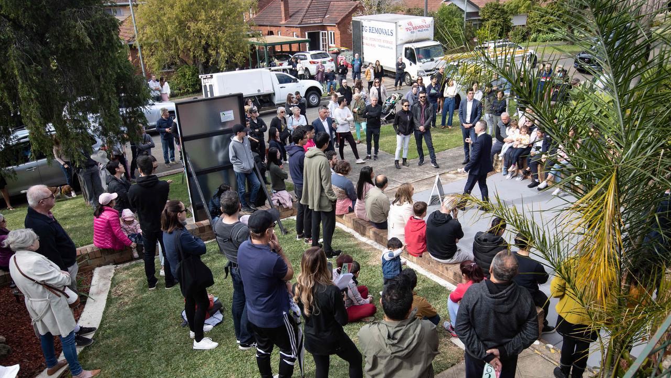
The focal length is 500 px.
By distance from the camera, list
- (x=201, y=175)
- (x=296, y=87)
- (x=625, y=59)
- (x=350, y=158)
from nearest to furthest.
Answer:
(x=625, y=59), (x=201, y=175), (x=350, y=158), (x=296, y=87)

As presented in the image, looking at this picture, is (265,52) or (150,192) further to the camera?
(265,52)

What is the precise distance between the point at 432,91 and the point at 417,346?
1191 cm

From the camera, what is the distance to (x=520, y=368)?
4.92 m

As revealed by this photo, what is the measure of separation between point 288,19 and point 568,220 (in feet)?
134

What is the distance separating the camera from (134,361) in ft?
17.7

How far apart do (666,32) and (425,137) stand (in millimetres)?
8375

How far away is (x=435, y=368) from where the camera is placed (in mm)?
4974

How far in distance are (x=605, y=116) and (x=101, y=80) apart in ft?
28.6

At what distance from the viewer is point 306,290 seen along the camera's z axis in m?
3.91

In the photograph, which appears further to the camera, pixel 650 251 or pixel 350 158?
pixel 350 158

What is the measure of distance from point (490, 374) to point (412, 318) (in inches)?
31.3

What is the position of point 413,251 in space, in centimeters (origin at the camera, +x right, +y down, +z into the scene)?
(109, 87, 693)

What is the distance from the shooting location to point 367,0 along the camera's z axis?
3774cm

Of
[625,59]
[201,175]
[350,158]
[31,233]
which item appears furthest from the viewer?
[350,158]

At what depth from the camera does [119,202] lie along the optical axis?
7.76m

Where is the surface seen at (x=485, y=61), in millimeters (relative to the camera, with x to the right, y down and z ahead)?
(1173, -995, 3867)

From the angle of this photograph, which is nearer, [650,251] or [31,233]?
[650,251]

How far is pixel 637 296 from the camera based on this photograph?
3.27 metres

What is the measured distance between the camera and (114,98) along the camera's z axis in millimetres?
9702

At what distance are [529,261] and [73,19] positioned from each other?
322 inches

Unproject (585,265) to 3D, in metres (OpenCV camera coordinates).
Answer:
(1.63, 0.50, 3.23)

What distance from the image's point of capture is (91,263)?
763 cm
